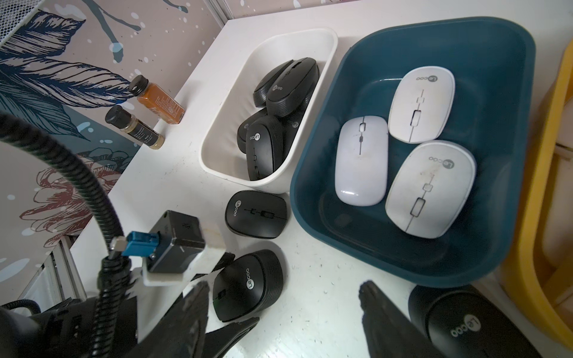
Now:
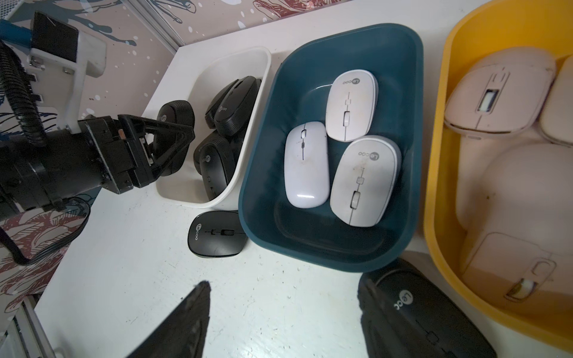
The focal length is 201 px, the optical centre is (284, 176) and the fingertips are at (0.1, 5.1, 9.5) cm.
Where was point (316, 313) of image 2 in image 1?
[354, 315]
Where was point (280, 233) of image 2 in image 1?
[323, 225]
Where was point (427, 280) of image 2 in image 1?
[498, 310]
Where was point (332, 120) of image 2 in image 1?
[398, 117]
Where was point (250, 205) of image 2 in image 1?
[298, 192]
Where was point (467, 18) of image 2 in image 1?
out of view
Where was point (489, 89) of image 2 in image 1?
out of view
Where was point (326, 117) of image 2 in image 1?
[389, 113]
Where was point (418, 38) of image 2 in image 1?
[530, 39]
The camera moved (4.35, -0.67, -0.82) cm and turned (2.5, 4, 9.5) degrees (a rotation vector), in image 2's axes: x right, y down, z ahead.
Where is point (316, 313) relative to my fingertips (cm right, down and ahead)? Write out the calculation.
Match in image 1: (354, 315)
Lens distortion: small
Without the rotation = (354, 315) rotated by (-2.5, -4, -9.5) degrees = (363, 312)
Disparity in x = 363 - 316 = 47 px
Pixels from centre = 363 - 284 = 79 px
Depth = (focal length * move right - pixels from centre * move ahead) / disparity = (201 * 4.35 - 79 * (-0.82)) / 47 = (874.35 - (-64.78)) / 47 = 939.13 / 47 = 20.0 cm
Right of the camera ≈ 3.2 cm
Down from the camera ≈ 12.7 cm
From the fingertips = (right, down, depth) - fingertips = (3.2, 12.7, 20.0) - (0.1, 5.1, 9.5) = (3.1, 7.6, 10.5) cm
Between the fingers? no
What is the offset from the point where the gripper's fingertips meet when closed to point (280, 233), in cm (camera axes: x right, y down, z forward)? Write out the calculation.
Match in image 1: (323, 225)
Lens distortion: small
Without the rotation = (323, 225) rotated by (-2.5, -4, -9.5) degrees = (317, 228)
Disparity in x = 317 - 280 = 37 px
Pixels from centre = 317 - 284 = 33 px
Depth = (focal length * move right - pixels from centre * move ahead) / disparity = (201 * 4.35 - 33 * (-0.82)) / 37 = (874.35 - (-27.06)) / 37 = 901.41 / 37 = 24.4 cm
Right of the camera ≈ -0.5 cm
Down from the camera ≈ 6.4 cm
From the fingertips = (right, down, depth) - fingertips = (-0.5, 6.4, 24.4) - (0.1, 5.1, 9.5) = (-0.6, 1.3, 14.9) cm
Between the fingers? no
